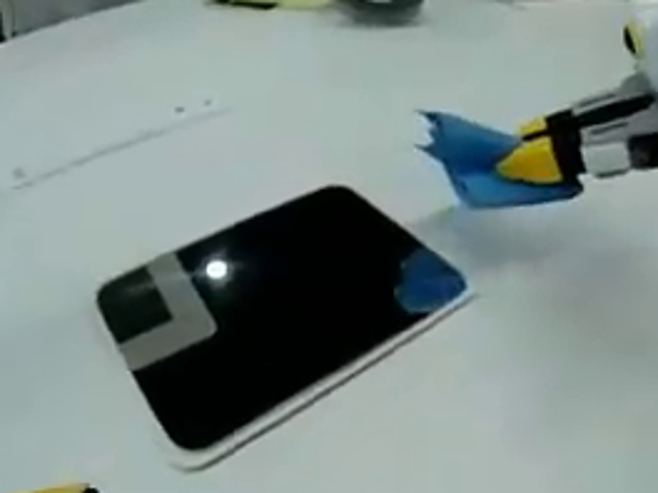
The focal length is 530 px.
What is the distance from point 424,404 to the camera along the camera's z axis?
30.3cm

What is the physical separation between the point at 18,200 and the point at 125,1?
0.767 meters

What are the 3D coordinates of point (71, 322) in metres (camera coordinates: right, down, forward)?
(-0.187, 0.052, 0.346)

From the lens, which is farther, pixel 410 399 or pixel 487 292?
pixel 487 292

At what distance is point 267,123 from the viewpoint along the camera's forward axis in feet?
1.836

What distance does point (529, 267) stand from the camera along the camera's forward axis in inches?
15.50

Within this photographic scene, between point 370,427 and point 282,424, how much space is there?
0.165 ft

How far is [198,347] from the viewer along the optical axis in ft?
1.076

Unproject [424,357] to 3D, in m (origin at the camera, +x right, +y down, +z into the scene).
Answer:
(0.061, 0.071, 0.330)

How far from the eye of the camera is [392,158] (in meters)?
0.508

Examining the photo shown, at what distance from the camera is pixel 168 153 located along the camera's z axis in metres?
0.514

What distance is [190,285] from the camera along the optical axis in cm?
36.9

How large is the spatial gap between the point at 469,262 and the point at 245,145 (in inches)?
10.07

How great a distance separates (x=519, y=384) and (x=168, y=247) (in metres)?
0.278

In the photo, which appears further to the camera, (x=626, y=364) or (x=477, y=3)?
(x=477, y=3)

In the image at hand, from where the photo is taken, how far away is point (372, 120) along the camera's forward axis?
0.567 m

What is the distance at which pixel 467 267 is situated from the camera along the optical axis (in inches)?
15.47

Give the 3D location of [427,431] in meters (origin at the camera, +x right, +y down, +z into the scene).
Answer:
(0.055, 0.107, 0.288)

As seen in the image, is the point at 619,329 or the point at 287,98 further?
the point at 287,98

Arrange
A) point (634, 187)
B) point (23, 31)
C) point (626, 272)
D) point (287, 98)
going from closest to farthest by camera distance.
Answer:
1. point (626, 272)
2. point (634, 187)
3. point (287, 98)
4. point (23, 31)

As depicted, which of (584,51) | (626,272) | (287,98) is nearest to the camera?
(626,272)

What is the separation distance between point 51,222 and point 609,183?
0.545 meters

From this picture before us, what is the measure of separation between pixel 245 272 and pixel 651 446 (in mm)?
302
